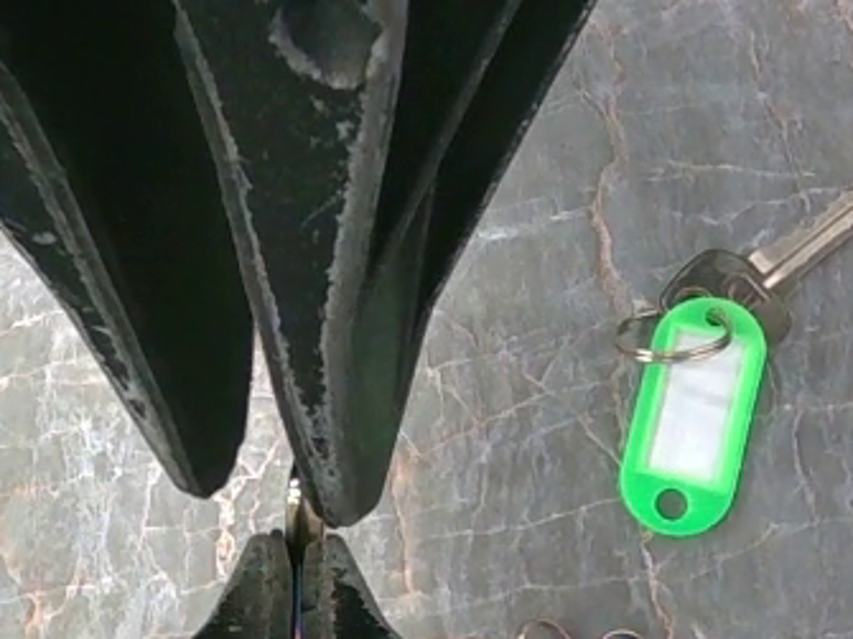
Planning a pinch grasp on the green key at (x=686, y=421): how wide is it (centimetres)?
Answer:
~2.1 centimetres
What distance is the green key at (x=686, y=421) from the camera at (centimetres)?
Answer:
~21.7 centimetres
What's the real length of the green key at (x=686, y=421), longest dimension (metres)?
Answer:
~0.048 metres
